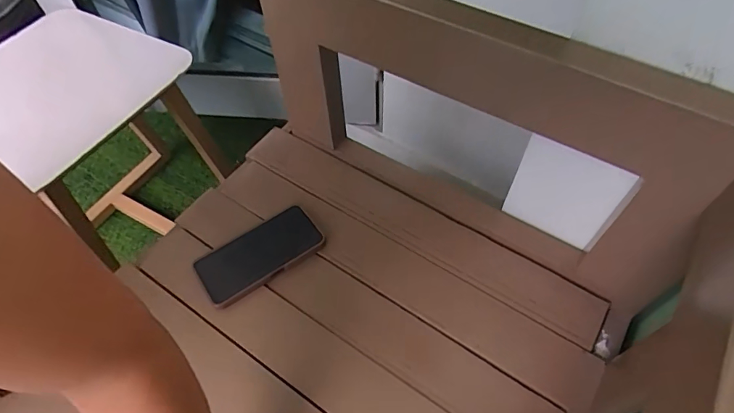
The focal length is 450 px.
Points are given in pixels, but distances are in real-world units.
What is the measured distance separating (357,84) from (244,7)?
466mm

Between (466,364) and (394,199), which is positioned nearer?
(466,364)

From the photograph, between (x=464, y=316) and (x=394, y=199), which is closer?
(x=464, y=316)

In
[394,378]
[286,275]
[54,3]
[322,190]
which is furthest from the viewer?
[54,3]

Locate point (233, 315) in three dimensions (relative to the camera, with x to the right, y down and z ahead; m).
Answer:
(-0.168, 0.137, 0.559)

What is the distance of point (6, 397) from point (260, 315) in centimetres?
28.8

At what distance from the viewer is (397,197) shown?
0.643 m

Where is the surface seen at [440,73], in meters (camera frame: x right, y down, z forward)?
(0.073, -0.131, 0.440)

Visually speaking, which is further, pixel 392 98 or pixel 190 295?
pixel 392 98

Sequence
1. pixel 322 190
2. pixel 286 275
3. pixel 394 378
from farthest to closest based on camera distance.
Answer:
1. pixel 322 190
2. pixel 286 275
3. pixel 394 378

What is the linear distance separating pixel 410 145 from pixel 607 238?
2.123ft

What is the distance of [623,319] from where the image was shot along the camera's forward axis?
1.786 ft

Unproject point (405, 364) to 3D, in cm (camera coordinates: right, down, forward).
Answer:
(4.4, 18.3, 51.5)

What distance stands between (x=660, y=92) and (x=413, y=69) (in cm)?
21.9

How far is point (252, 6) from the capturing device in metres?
1.200

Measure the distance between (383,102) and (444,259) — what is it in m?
0.538

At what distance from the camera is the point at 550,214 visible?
22.44 inches

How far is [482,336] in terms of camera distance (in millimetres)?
529

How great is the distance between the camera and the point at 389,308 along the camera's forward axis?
555 millimetres

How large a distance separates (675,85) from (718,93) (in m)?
0.030

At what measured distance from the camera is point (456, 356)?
1.691 feet

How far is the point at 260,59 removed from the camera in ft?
4.227

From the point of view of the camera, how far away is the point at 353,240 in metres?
0.613
